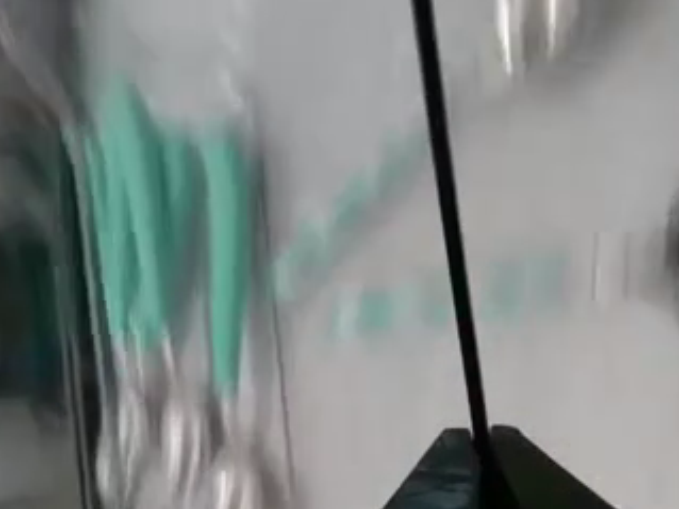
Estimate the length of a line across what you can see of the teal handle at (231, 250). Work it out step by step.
Real size ≈ 10.8 cm
Endpoints: (225, 128), (238, 383)
Size in pixels = √((238 − 225)² + (383 − 128)²) = 255 px
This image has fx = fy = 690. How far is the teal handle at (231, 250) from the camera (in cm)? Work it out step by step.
Depth = focal length × real size ÷ size in pixels = 690 × 10.8 ÷ 255 = 29.2 cm
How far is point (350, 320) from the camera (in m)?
0.266
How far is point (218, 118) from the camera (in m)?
0.303
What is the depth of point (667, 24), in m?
0.181
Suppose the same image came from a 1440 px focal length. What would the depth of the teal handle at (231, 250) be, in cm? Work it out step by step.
Depth = focal length × real size ÷ size in pixels = 1440 × 10.8 ÷ 255 = 61.0 cm
